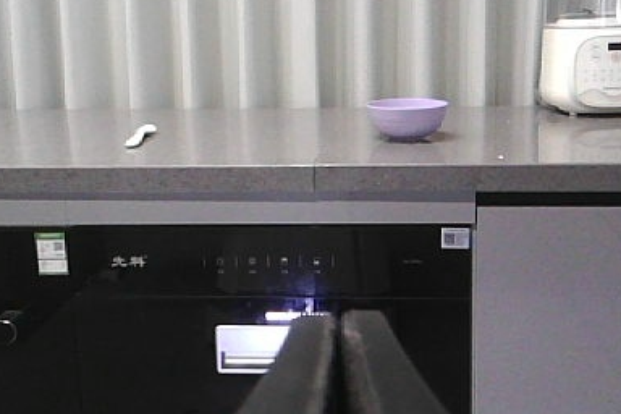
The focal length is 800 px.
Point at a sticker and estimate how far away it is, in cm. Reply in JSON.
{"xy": [52, 251], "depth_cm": 117.9}
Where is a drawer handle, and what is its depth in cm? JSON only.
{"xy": [249, 346], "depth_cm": 119.1}
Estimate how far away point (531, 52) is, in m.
1.703
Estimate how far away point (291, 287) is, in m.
1.167
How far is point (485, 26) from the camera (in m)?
1.686
